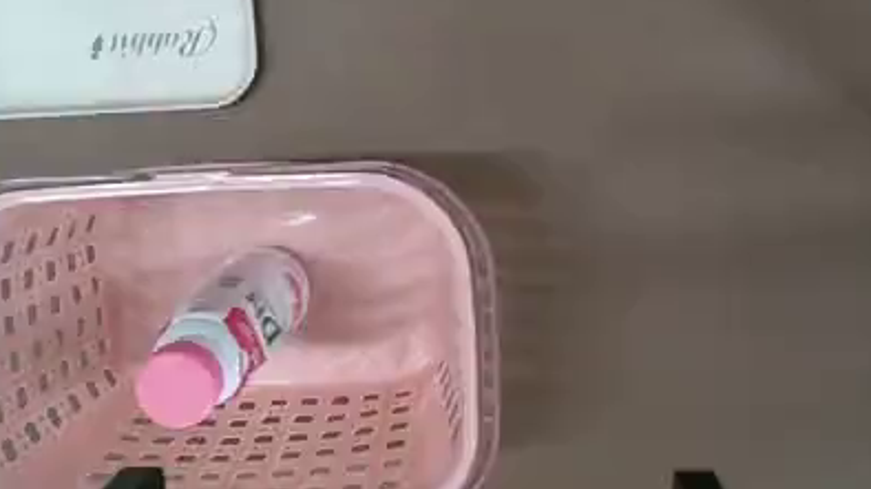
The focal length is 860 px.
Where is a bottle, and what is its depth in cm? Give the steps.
Location: (224, 335)
Edge pixels: (187, 303), (253, 368)
Apparent size = √((253 - 187)² + (368 - 303)²) = 93 px
Physical size ≈ 5.1 cm
Depth = focal length · physical size / apparent size = 860 · 5.1 / 93 = 47.2 cm
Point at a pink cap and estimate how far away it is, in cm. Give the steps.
Location: (180, 381)
Edge pixels: (148, 416), (211, 353)
Apparent size = √((211 - 148)² + (416 - 353)²) = 89 px
Physical size ≈ 4.2 cm
Depth = focal length · physical size / apparent size = 860 · 4.2 / 89 = 40.6 cm
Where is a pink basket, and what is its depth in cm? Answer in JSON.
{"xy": [51, 282], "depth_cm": 53.7}
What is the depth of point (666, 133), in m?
0.60
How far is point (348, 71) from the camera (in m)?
0.59
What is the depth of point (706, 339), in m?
0.62
